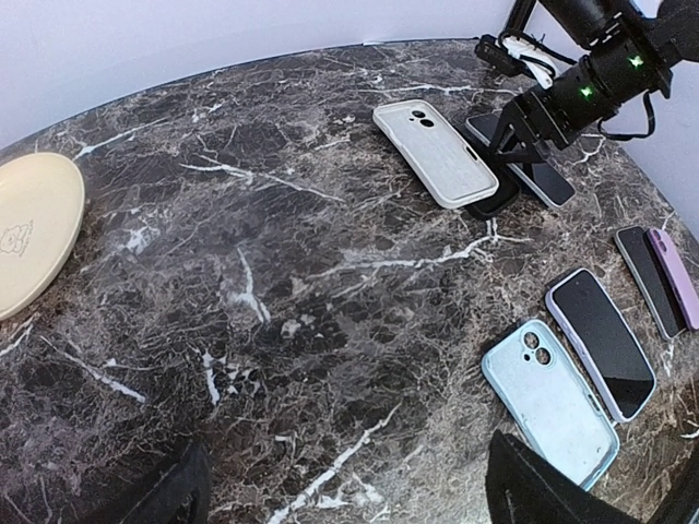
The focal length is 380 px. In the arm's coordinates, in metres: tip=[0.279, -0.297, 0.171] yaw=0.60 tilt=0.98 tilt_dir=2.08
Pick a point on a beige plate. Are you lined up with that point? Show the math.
Beige plate: pixel (42, 188)
Spot straight below the gripper: (315, 469)
Gap right in the picture ~ -0.301 m
Gap up in the picture ~ 0.226 m
Picture right, in the arm's axes = (cos(yaw), sin(yaw)) = (cos(0.60), sin(0.60)) = (0.825, 0.565)
Picture up, in the arm's axes = (-sin(yaw), cos(yaw)) = (-0.565, 0.825)
Move = gap right * picture right + gap up * picture up = -0.301 * (0.825, 0.565) + 0.226 * (-0.565, 0.825) = (-0.376, 0.016) m
Target = tip + move = (0.279, -0.297) + (-0.376, 0.016) = (-0.097, -0.281) m
Distance to move = sqrt((-0.376)**2 + 0.016**2) = 0.376 m
Lined up (within 0.02 m)? 0.376 >= 0.02, so no
